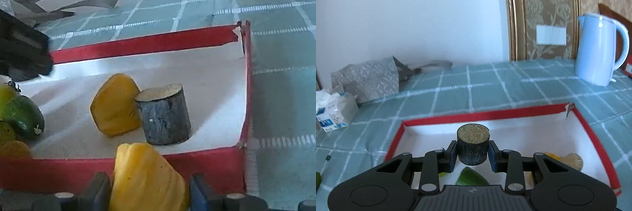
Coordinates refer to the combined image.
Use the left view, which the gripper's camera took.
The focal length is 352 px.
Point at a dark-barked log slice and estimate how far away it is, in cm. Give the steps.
Location: (164, 114)
Edges: (157, 86), (170, 145)
Size in the image = sqrt((170 - 157)^2 + (145 - 86)^2) = 60 px
Real size ≈ 4.2 cm
Depth = focal length * real size / size in the image = 352 * 4.2 / 60 = 24.6 cm
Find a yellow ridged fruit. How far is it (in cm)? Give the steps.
Location: (114, 110)
Edges: (114, 74), (116, 135)
Size in the image = sqrt((116 - 114)^2 + (135 - 74)^2) = 61 px
Real size ≈ 4.6 cm
Depth = focal length * real size / size in the image = 352 * 4.6 / 61 = 26.5 cm
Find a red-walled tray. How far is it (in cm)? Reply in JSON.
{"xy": [74, 171], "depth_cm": 19.8}
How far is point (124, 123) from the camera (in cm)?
26.2
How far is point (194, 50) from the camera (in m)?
0.346
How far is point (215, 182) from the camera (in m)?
0.182
